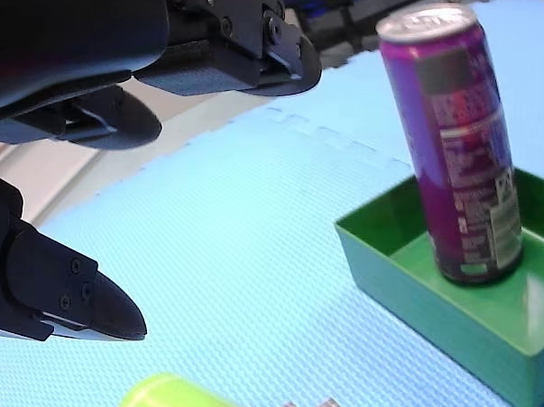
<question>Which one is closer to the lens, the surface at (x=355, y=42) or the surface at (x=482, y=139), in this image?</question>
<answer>The surface at (x=482, y=139).</answer>
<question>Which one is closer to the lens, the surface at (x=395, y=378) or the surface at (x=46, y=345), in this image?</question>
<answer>The surface at (x=395, y=378).</answer>
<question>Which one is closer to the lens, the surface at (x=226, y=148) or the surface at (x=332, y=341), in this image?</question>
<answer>The surface at (x=332, y=341).</answer>
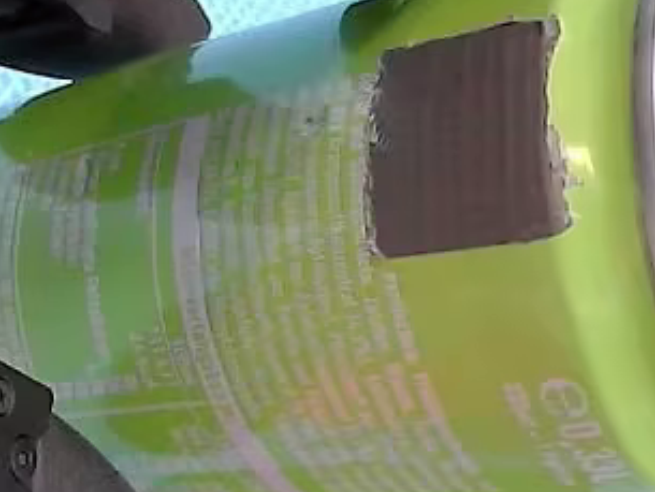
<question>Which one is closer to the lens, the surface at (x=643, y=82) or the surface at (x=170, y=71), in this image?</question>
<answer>The surface at (x=643, y=82).</answer>
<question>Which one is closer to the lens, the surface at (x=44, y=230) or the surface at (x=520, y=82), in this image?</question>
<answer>The surface at (x=520, y=82).</answer>
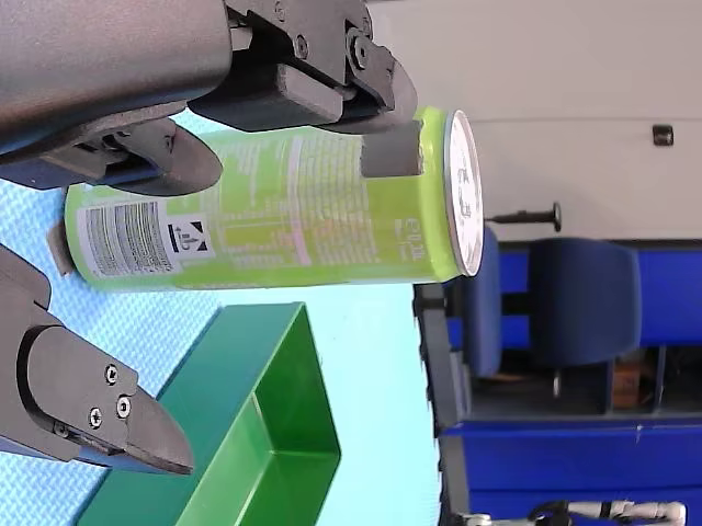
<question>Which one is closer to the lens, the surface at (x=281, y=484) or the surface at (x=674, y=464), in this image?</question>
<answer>The surface at (x=281, y=484).</answer>
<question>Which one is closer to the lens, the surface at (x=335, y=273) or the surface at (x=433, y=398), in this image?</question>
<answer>The surface at (x=335, y=273).</answer>
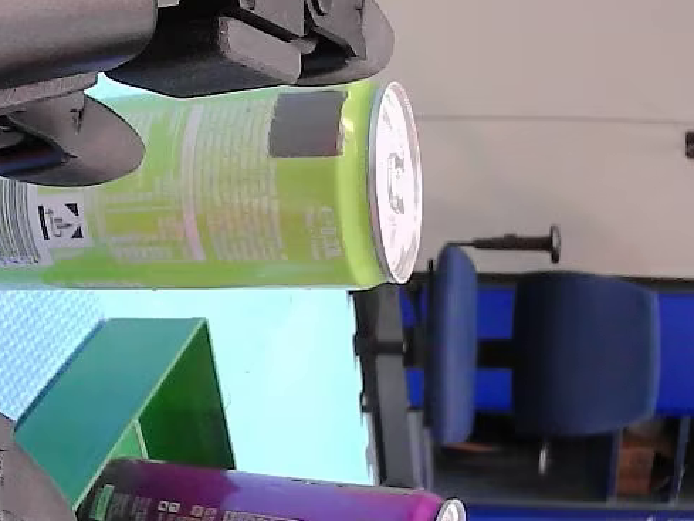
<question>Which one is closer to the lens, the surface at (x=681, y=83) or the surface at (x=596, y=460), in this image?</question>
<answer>The surface at (x=681, y=83).</answer>
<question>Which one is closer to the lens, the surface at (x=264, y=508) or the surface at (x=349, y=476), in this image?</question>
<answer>The surface at (x=264, y=508).</answer>
